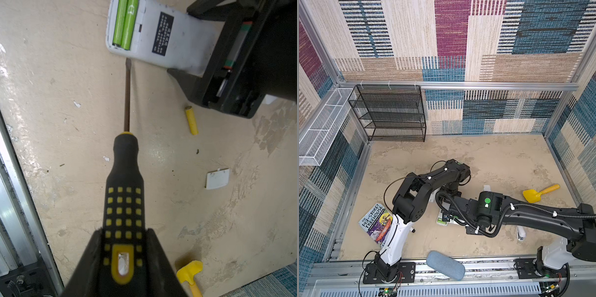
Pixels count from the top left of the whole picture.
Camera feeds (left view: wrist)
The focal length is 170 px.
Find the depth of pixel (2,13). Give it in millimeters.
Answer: 136 mm.
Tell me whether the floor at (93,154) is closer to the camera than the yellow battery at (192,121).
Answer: Yes.
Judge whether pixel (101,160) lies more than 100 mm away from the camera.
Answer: Yes.
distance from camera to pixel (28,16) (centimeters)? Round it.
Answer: 15 cm.
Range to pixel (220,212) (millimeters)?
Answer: 391 mm.
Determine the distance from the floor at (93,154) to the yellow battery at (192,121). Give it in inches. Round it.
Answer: 6 in.
